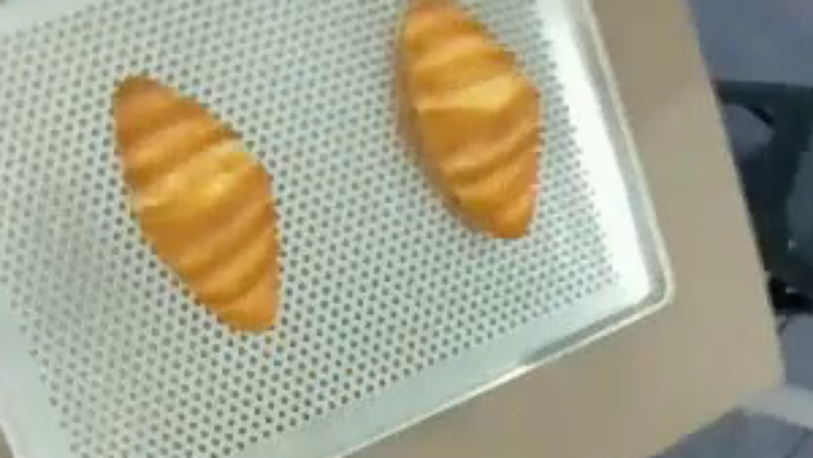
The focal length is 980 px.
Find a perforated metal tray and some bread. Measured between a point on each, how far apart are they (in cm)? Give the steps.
Perforated metal tray: at (144, 415), depth: about 51.9 cm
Bread: at (199, 185), depth: about 47.8 cm
Gap in the image plane: about 12.8 cm
Depth gap = 51.9 - 47.8 = 4.1 cm
Total distance = sqrt(gap in the image plane^2 + depth gap^2) = sqrt(12.8^2 + 4.1^2) = 13.4 cm
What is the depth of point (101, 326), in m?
0.509
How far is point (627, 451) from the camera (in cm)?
62.5
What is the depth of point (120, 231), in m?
0.510
